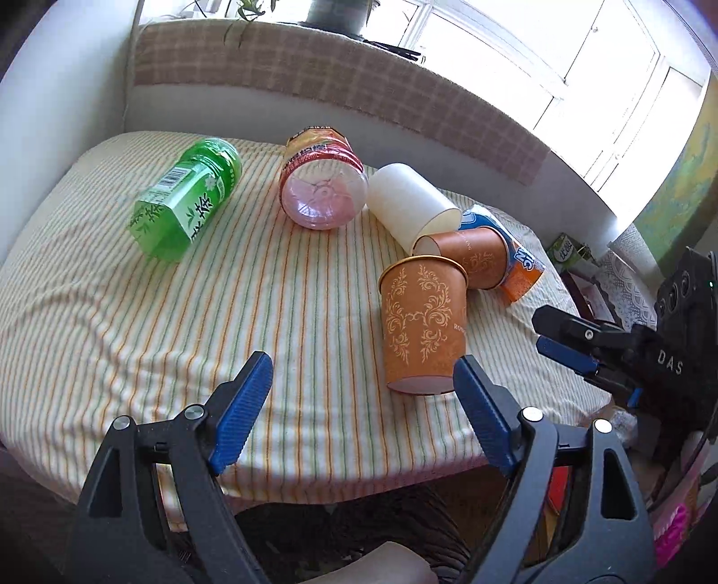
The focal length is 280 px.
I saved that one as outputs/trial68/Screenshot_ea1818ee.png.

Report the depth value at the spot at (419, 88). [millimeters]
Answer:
404 mm
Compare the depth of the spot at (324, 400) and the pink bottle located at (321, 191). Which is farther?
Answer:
The pink bottle located at (321, 191)
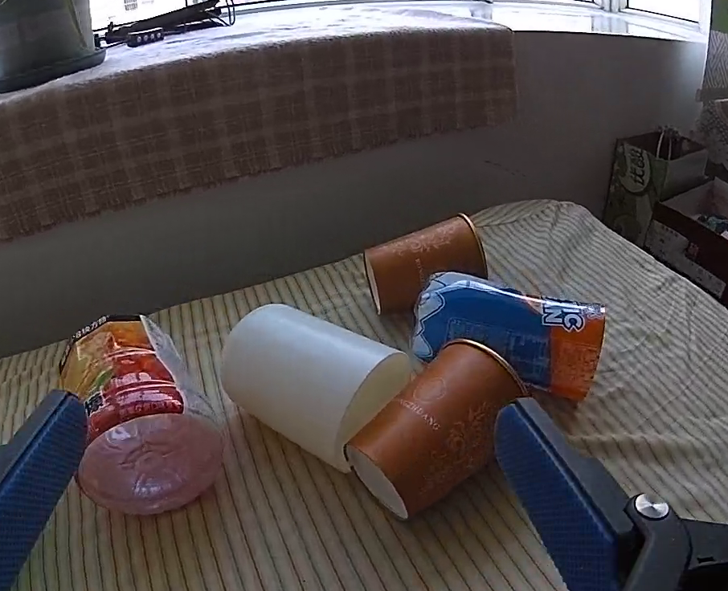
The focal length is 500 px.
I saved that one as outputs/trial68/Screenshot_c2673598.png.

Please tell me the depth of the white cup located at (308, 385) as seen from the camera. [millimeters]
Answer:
249 mm
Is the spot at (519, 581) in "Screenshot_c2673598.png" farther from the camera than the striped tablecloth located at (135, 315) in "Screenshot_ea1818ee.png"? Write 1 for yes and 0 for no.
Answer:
1
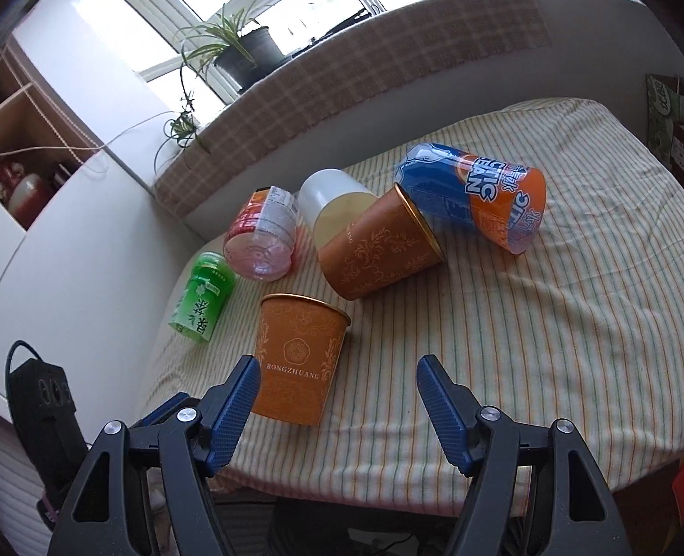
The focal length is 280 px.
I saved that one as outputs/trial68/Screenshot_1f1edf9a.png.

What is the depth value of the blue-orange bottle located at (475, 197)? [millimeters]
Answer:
169 mm
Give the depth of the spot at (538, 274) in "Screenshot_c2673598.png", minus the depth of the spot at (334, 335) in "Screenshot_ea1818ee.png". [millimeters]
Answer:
220 mm
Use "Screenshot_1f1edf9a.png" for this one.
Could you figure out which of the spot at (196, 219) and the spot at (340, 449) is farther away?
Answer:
The spot at (196, 219)
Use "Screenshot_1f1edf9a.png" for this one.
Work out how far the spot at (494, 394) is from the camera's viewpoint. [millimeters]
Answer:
139 mm
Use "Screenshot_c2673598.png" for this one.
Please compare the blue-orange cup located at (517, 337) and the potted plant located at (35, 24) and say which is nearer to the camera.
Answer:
The blue-orange cup
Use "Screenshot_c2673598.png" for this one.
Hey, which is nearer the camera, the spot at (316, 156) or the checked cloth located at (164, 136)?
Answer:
The checked cloth located at (164, 136)
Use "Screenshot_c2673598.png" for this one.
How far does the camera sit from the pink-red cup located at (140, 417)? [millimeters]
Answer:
205 mm
